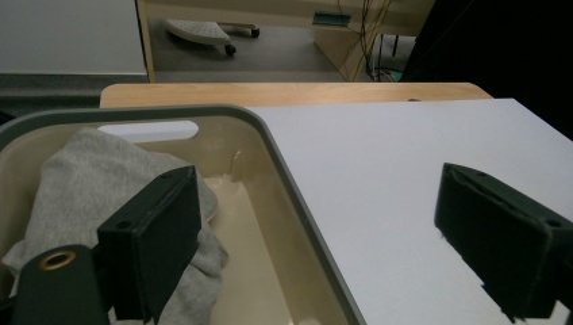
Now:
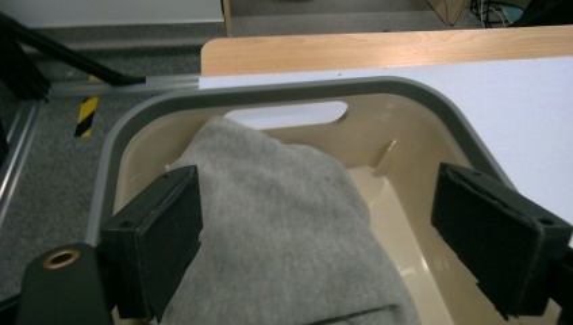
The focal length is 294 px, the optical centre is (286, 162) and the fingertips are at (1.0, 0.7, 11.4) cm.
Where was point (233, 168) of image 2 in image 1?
[92, 159]
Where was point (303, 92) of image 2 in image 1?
[157, 113]
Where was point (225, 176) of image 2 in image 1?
[85, 164]
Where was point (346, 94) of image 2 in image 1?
[193, 115]
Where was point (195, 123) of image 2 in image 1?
[70, 133]
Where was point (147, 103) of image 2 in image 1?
[25, 116]
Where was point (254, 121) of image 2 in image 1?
[126, 135]
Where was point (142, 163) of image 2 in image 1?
[19, 165]
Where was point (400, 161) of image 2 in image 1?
[246, 168]
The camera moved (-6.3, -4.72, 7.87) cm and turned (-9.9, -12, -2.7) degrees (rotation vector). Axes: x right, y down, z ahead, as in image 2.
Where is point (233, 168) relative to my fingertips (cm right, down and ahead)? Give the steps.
In image 1: (92, 159)
Lens distortion: small
Without the rotation = (92, 159) rotated by (9.9, 12, 2.7) degrees = (170, 103)
Disparity in y = 103 - 168 = -65 px
Pixels from centre = 103 - 162 = -59 px
Depth = (focal length * move down - pixels from centre * move ahead) / disparity = (294 * (-4.72) - (-59) * 7.87) / (-65) = (-1387.68 - (-464.33)) / (-65) = -923.35 / (-65) = 14.2 cm
Right of the camera = (x - centre x) * depth / focal length = (233 - 286) * 14.2 / 294 = -2.6 cm
Down from the camera = (y - centre y) * depth / focal length = (168 - 162) * 14.2 / 294 = 0.3 cm
Offset = (right, down, depth) - fingertips = (-2.6, 0.3, 14.2) - (1.0, 0.7, 11.4) = (-3.6, -0.4, 2.8) cm
Between the fingers? no
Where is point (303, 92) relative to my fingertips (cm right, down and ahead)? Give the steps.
In image 1: (157, 113)
Lens distortion: small
Without the rotation = (157, 113) rotated by (9.9, 12, 2.7) degrees = (225, 59)
Disparity in x = 225 - 303 = -78 px
Pixels from centre = 225 - 286 = -61 px
Depth = (focal length * move right - pixels from centre * move ahead) / disparity = (294 * (-6.3) - (-61) * 7.87) / (-78) = (-1852.2 - (-480.07)) / (-78) = -1372.13 / (-78) = 17.6 cm
Right of the camera = (x - centre x) * depth / focal length = (303 - 286) * 17.6 / 294 = 1.0 cm
Down from the camera = (y - centre y) * depth / focal length = (92 - 162) * 17.6 / 294 = -4.2 cm
Offset = (right, down, depth) - fingertips = (1.0, -4.2, 17.6) - (1.0, 0.7, 11.4) = (0.0, -4.9, 6.2) cm
Between the fingers? no
